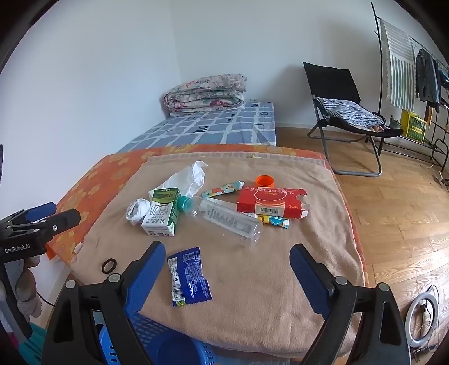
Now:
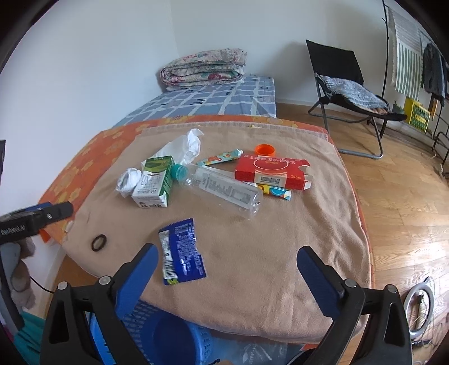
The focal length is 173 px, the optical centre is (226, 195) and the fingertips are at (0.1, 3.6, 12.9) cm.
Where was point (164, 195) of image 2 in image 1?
[172, 225]
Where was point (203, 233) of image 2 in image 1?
[208, 261]
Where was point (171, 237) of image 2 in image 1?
[179, 264]
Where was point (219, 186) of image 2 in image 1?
[223, 217]
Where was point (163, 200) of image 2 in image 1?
[171, 230]
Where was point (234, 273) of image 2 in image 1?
[236, 296]
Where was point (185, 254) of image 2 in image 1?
[193, 279]
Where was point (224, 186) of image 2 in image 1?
[227, 217]
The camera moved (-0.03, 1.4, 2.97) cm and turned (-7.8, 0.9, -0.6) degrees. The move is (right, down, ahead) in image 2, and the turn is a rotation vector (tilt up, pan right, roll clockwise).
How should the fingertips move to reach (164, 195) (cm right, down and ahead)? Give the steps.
Same point in image 1: (172, 225)
Lens distortion: small
With the camera's turn undone = (172, 225) rotated by (7.8, -0.9, 0.6) degrees = (170, 201)
Shift in x = 170 - 164 = 6 px, too small to triangulate
Estimated depth: about 31.0 cm
Right of the camera: about -11.5 cm
Down from the camera: about 0.1 cm
From the fingertips = (right, down, depth) - fingertips = (-11.5, 0.1, 31.0) - (0.1, 3.6, 12.9) = (-11.6, -3.5, 18.1) cm
Is that point where the fingertips would close? no
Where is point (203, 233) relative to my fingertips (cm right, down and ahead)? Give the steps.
Same point in image 1: (208, 261)
Lens distortion: small
With the camera's turn undone = (208, 261) rotated by (7.8, -0.9, 0.6) degrees = (205, 235)
Shift in x = 205 - 203 = 2 px, too small to triangulate
Estimated depth: about 27.8 cm
Right of the camera: about -3.7 cm
Down from the camera: about 6.3 cm
From the fingertips = (right, down, depth) - fingertips = (-3.7, 6.3, 27.8) - (0.1, 3.6, 12.9) = (-3.8, 2.7, 14.9) cm
Is that point where the fingertips would close? no
